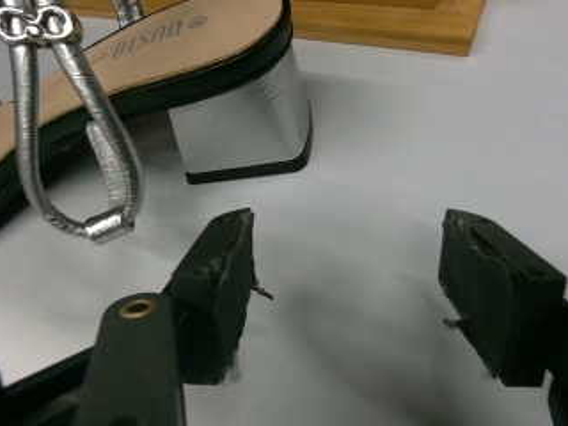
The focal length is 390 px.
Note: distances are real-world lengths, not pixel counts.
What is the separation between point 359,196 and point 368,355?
2.21 inches

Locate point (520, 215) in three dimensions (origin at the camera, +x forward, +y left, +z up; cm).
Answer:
(12.0, -7.7, -0.1)

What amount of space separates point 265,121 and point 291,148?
16 millimetres

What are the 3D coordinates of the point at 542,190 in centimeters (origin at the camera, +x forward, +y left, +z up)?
(12.3, -8.7, 0.7)

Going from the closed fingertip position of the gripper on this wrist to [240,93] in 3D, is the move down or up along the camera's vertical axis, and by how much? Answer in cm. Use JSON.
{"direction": "up", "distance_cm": 4.6}

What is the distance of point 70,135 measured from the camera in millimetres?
143

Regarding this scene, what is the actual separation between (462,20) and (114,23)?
0.212 meters

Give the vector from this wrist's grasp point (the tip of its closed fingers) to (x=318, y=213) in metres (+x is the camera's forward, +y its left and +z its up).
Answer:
(0.027, 0.005, 0.006)

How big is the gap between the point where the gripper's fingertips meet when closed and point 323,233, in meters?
0.022

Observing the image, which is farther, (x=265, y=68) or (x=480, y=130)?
(x=480, y=130)

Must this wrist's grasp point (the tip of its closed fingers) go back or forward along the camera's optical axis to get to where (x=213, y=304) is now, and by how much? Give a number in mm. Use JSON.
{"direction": "back", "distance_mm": 43}

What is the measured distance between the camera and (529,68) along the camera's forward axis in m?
0.156

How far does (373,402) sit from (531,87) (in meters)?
0.137

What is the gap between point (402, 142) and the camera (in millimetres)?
148

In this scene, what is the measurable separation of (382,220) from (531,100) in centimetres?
8.2

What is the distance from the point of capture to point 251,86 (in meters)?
0.126

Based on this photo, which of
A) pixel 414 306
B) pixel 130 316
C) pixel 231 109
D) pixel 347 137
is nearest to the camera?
pixel 130 316

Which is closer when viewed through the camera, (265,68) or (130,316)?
(130,316)

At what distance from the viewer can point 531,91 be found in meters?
0.149

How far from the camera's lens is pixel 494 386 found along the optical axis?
95 millimetres

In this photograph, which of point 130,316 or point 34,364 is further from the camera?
point 34,364

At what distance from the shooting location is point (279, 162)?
0.149 metres

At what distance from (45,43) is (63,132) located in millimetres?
59

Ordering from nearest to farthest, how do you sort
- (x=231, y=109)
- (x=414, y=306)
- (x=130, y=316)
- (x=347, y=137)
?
1. (x=130, y=316)
2. (x=414, y=306)
3. (x=231, y=109)
4. (x=347, y=137)

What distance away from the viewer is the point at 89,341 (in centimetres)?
12.7

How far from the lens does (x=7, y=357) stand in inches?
5.22

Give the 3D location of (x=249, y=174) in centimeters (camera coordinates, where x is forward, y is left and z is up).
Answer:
(15.4, 1.3, 1.5)
